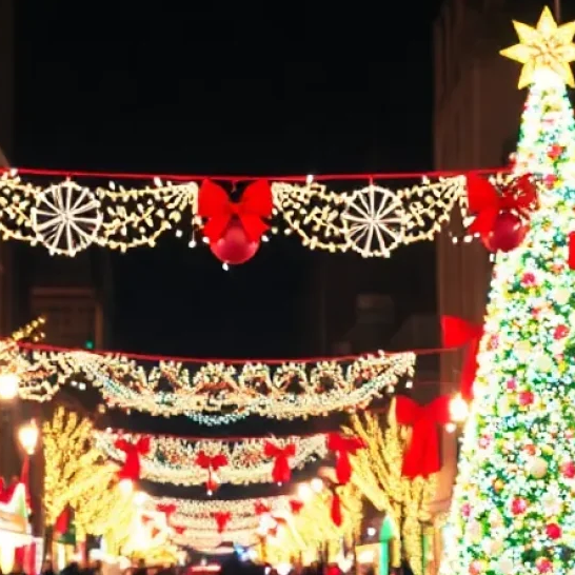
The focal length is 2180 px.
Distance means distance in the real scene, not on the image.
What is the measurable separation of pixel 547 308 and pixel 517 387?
3.71ft

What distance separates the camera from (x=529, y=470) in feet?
93.4

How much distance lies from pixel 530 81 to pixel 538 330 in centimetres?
347

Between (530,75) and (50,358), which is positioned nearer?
(530,75)

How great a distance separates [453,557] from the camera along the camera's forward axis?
2907cm

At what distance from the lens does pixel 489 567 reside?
28457 millimetres

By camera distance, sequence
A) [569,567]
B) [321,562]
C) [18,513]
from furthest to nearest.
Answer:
[18,513] > [321,562] > [569,567]

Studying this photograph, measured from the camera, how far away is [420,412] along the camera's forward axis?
43.3 metres

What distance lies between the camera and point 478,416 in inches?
1150

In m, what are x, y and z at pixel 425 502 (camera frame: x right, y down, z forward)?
(4.58, 7.12, 72.17)

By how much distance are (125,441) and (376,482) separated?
889cm

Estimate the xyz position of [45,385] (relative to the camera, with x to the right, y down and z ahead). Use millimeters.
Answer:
(-5970, 2431, 53917)

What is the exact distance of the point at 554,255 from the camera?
29.0 meters

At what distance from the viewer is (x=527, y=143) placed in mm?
29537

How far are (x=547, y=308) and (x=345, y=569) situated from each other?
80.0ft

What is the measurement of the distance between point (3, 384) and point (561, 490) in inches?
603

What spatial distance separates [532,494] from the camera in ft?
93.3

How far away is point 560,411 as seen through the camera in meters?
28.6

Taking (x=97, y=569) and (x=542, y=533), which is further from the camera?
(x=97, y=569)

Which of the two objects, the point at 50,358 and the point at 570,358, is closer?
the point at 570,358

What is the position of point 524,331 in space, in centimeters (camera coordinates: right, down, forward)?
(316, 58, 2899)

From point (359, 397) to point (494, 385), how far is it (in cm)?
3257

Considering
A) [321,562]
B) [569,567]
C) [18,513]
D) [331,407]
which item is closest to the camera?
[569,567]
